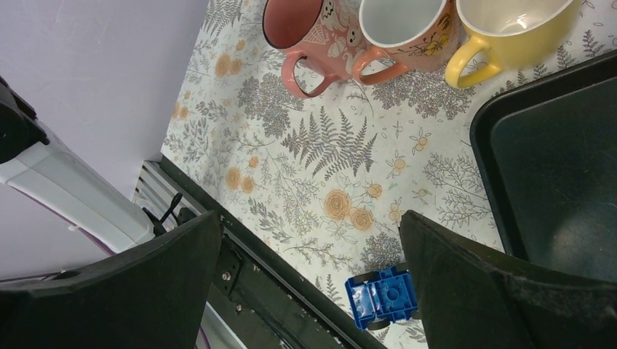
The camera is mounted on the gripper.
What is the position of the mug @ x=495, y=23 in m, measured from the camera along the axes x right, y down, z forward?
(0.186, -0.156, 0.314)
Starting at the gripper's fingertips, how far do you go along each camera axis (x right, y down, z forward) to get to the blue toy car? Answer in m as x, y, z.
(0.076, 0.104, 0.193)
